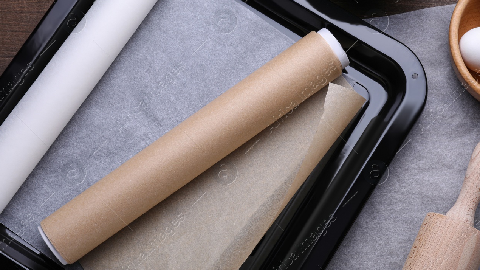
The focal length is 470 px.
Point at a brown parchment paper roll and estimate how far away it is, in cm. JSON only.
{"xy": [193, 148], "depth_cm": 42.2}
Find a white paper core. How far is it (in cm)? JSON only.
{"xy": [51, 246], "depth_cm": 41.9}
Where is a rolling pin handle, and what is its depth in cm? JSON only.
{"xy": [477, 179], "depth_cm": 44.8}
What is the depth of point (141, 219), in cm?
44.0
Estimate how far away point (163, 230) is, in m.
0.437
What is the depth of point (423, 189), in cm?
47.9
